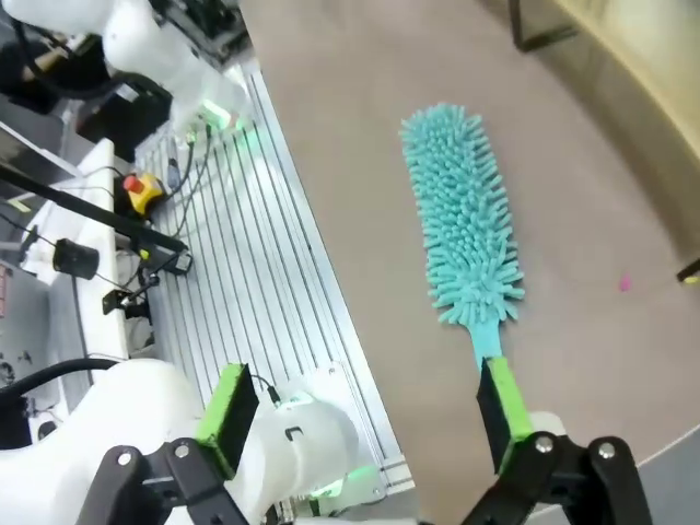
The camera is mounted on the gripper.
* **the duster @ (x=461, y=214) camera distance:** 0.444 m
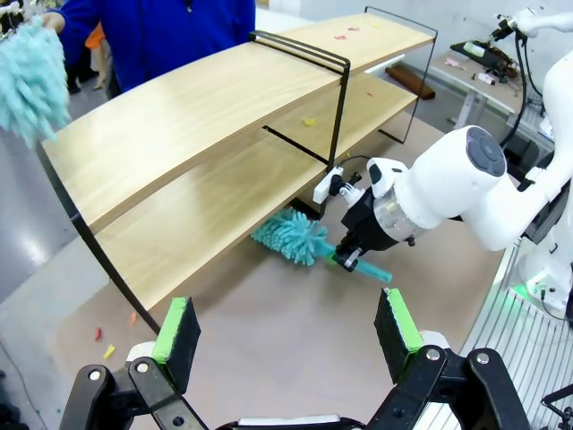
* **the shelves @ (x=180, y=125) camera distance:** 0.352 m
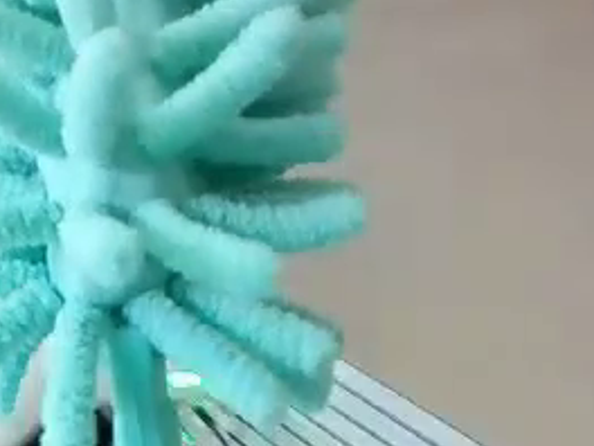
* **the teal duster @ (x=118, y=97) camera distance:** 0.103 m
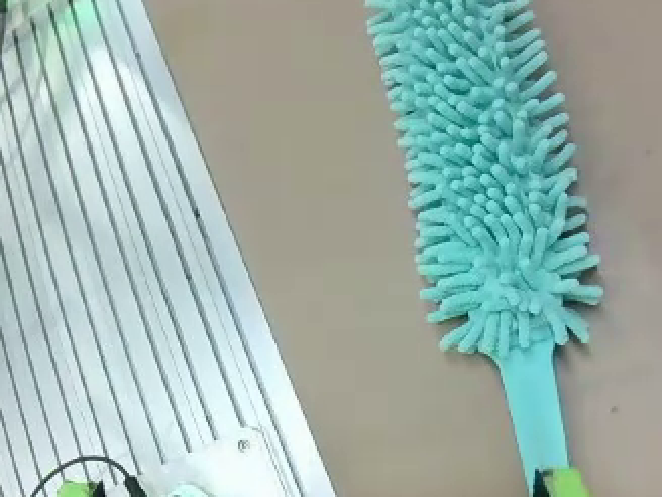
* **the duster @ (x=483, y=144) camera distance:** 0.452 m
